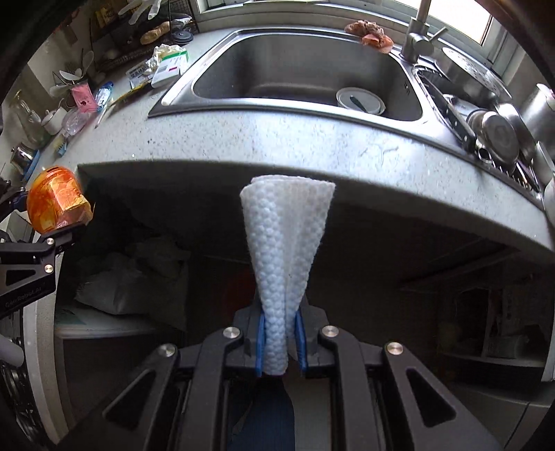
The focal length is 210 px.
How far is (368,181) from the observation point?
184 mm

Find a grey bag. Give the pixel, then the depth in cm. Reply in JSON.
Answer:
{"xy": [135, 277], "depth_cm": 56.3}

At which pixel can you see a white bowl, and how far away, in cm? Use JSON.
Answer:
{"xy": [360, 101], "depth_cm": 41.9}

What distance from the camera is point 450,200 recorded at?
173 millimetres

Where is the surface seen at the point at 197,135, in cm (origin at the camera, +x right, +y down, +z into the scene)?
(-9.6, -11.6, 21.3)

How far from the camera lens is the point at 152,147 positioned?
21.4 cm

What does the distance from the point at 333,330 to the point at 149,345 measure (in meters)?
0.750

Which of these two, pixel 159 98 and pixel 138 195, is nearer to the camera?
pixel 159 98

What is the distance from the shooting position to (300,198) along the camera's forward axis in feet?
0.295

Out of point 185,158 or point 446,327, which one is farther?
point 446,327

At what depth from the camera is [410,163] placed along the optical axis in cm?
18.8

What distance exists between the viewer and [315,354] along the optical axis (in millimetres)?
70

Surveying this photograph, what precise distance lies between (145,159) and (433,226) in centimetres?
42.0

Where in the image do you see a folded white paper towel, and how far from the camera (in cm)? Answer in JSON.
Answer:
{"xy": [285, 250], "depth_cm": 9.1}

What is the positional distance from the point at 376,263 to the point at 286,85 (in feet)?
1.847

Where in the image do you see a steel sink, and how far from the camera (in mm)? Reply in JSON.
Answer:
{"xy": [305, 72], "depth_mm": 447}

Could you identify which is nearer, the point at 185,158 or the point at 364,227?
the point at 185,158

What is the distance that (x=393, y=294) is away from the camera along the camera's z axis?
0.834m

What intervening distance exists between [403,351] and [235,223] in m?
0.393

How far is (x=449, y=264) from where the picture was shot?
1.409 ft

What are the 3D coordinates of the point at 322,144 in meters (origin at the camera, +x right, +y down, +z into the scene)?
(0.043, -0.093, 0.198)
